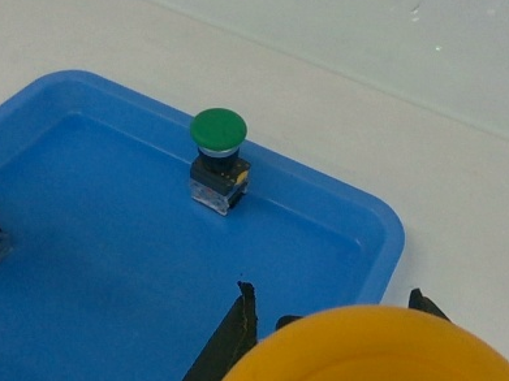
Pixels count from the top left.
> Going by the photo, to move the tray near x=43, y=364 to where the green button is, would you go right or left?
right
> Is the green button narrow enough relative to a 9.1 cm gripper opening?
yes
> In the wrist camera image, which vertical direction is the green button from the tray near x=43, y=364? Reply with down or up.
up
